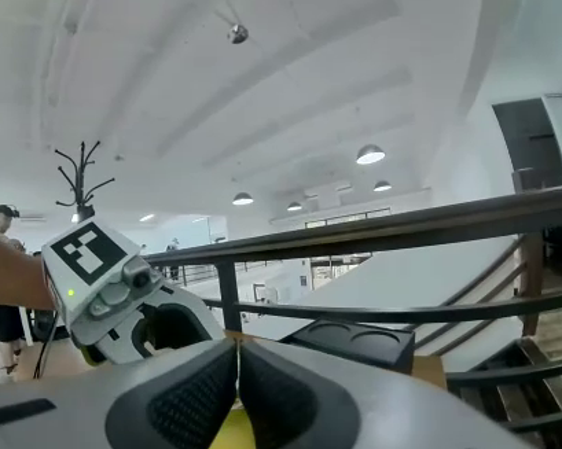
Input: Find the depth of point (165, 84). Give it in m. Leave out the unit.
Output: 3.15
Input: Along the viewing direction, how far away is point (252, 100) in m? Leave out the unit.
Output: 4.32
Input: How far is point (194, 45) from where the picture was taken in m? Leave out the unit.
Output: 2.61
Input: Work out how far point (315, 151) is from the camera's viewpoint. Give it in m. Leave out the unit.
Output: 6.73
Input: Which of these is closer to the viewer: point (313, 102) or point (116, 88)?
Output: point (116, 88)
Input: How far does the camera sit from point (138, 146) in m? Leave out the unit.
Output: 4.55
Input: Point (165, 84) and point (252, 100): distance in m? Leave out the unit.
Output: 1.90
